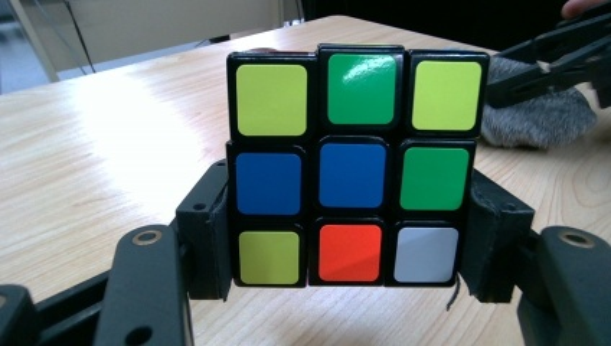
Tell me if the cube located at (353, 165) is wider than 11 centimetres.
no

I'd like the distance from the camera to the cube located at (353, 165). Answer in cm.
8.2 centimetres

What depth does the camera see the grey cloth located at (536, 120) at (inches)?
9.6 inches

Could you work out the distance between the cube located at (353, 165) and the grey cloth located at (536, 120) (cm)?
23.8 centimetres

